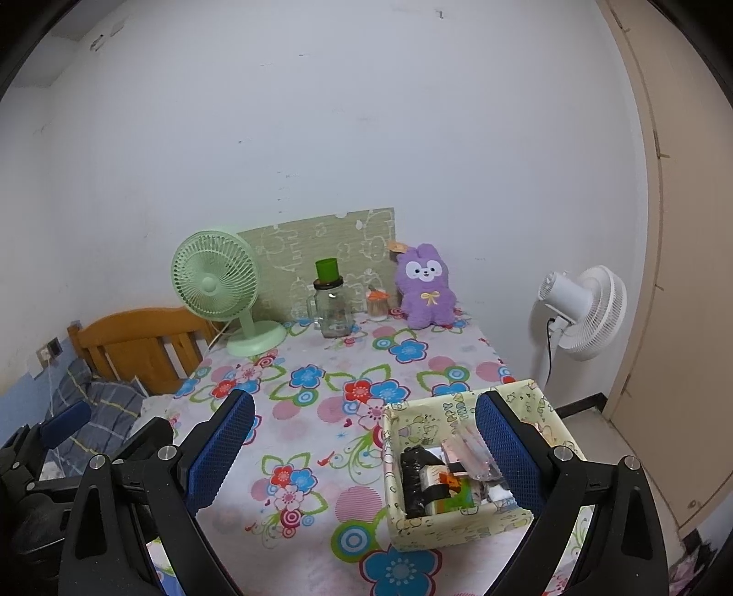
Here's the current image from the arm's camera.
Query: Compute the depth of the yellow patterned box near x=463, y=463 in camera coordinates. A rough figure will do. Reply in plain English.
Result: That's 25 centimeters.
Query: does the white floor fan near x=580, y=314 exceed 27 centimeters in distance from the camera
Result: Yes.
Query: Find the distance between the point at x=545, y=165 and the camera. A rough figure will do. Reply in plain English.
Result: I'd say 64 centimeters.
Query: Where along the depth axis is the point at x=526, y=447, counting from the camera? A rough figure will do. Reply in plain English.
Result: 7 centimeters from the camera.
Query: Find the depth of the point at x=240, y=255. A rough figure will do. Reply in plain English.
Result: Around 54 centimeters.
Query: From where the camera stands, is the point at x=202, y=460 or the point at x=265, y=464 closer? Reply in plain English.
Result: It looks like the point at x=202, y=460 is nearer.
Query: Is the point at x=472, y=420 in excess of 64 centimeters from the lens?
Result: No.
